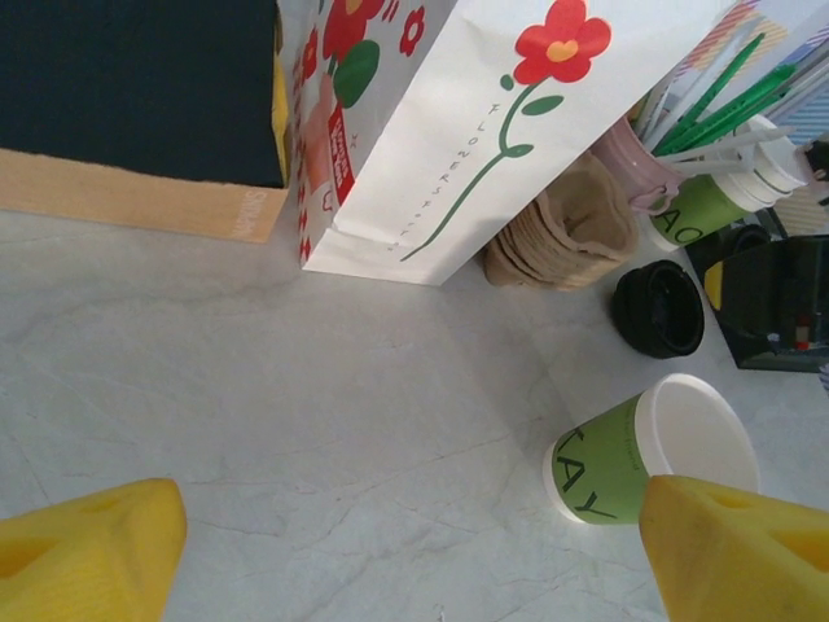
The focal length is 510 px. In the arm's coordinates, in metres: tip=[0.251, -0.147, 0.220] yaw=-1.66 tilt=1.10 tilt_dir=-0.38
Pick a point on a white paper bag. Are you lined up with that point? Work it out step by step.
White paper bag: pixel (442, 110)
Going straight down, the gripper lands at: (207, 587)
Error right in the image ≈ 0.039 m
Error up in the image ≈ 0.187 m
Image right, in the arm's axes = (cos(yaw), sin(yaw)) = (cos(-1.66), sin(-1.66)) = (-0.089, -0.996)
Image up, in the arm's axes = (-sin(yaw), cos(yaw)) = (0.996, -0.089)
Move = error right * image right + error up * image up = 0.039 * (-0.089, -0.996) + 0.187 * (0.996, -0.089) = (0.183, -0.055) m
New position = tip + move = (0.251, -0.147) + (0.183, -0.055) = (0.434, -0.202) m
Length of the move = sqrt(0.183^2 + (-0.055)^2) = 0.191 m
Lined up (within 0.02 m)? 0.191 >= 0.02, so no
